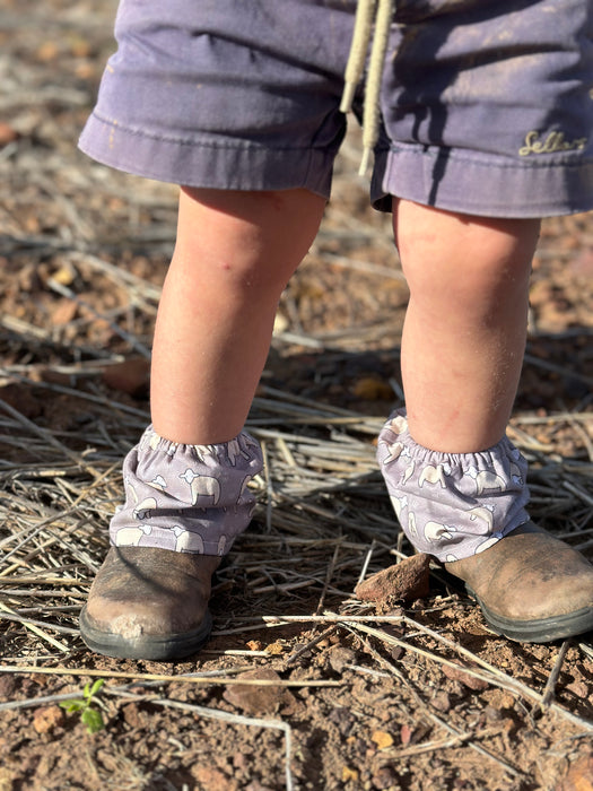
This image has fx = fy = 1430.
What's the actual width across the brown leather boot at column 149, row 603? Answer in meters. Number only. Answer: 0.064
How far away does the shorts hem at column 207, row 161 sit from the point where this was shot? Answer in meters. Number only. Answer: 0.724
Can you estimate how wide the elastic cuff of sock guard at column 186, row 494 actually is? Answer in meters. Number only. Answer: 0.090
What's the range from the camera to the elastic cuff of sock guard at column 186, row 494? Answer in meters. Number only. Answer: 0.801
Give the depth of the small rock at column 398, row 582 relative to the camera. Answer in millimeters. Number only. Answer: 814
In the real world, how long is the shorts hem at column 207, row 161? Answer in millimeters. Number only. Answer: 130
